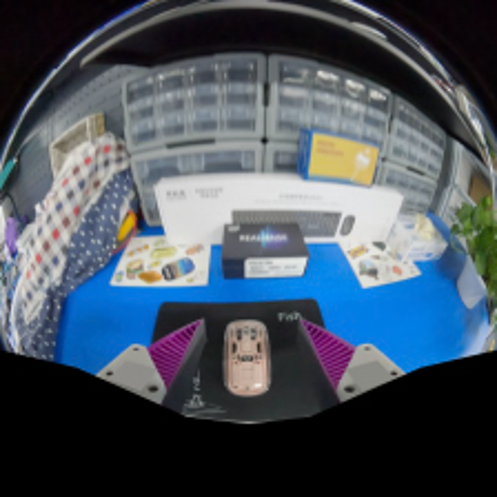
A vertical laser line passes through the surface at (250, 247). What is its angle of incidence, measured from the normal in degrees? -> 4°
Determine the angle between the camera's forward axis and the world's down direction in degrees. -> 48°
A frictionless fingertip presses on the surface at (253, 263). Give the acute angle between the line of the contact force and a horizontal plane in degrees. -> 3°
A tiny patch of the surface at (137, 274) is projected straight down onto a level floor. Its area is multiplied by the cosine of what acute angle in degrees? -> 1°
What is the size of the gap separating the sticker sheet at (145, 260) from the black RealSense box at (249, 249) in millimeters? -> 32 mm
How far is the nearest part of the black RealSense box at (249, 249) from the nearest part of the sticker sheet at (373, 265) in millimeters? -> 113 mm
